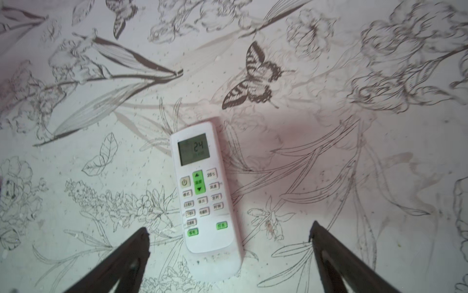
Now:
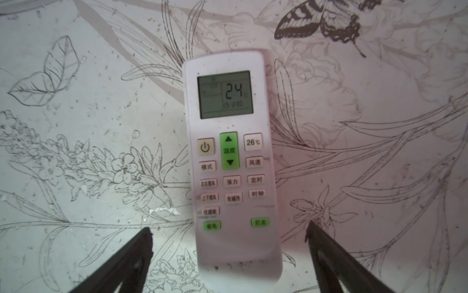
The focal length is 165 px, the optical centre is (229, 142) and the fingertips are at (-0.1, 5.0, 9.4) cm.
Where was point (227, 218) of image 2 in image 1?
[201, 225]
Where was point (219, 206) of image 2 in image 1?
[195, 218]
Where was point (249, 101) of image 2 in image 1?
[207, 150]
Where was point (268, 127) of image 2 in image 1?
[219, 163]
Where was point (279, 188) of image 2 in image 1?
[238, 202]
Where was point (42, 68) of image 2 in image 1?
[99, 153]
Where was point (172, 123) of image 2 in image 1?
[169, 171]
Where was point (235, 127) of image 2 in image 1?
[200, 167]
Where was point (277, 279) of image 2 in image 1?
[239, 266]
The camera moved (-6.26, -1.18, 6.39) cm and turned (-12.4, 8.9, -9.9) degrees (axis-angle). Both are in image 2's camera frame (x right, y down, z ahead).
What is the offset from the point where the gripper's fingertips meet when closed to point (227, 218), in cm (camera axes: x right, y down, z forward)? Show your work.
In image 1: (201, 225)
Lens distortion: small
Without the rotation = (201, 225) rotated by (12.4, -8.9, 9.9) degrees = (166, 179)
Disparity in x = 166 - 227 = -61 px
Pixels from centre = 166 - 229 = -63 px
Depth = (focal length × move right - pixels from centre × move ahead) / disparity = (165 × (-6.26) - (-63) × 6.39) / (-61) = (-1032.9 - (-402.57)) / (-61) = -630.33 / (-61) = 10.3 cm
Right of the camera ≈ -0.2 cm
Down from the camera ≈ 4.4 cm
From the fingertips = (right, down, depth) - fingertips = (-0.2, 4.4, 10.3) - (-0.1, 5.0, 9.4) = (-0.1, -0.6, 0.9) cm
Between the fingers? maybe
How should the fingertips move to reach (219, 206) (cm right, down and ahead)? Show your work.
In image 1: (195, 218)
Lens distortion: small
Without the rotation = (195, 218) rotated by (12.4, -8.9, 9.9) degrees = (161, 172)
Disparity in x = 161 - 219 = -58 px
Pixels from centre = 161 - 229 = -68 px
Depth = (focal length × move right - pixels from centre × move ahead) / disparity = (165 × (-6.26) - (-68) × 6.39) / (-58) = (-1032.9 - (-434.52)) / (-58) = -598.38 / (-58) = 10.3 cm
Right of the camera ≈ -0.7 cm
Down from the camera ≈ 3.7 cm
From the fingertips = (right, down, depth) - fingertips = (-0.7, 3.7, 10.3) - (-0.1, 5.0, 9.4) = (-0.6, -1.3, 0.9) cm
Between the fingers? maybe
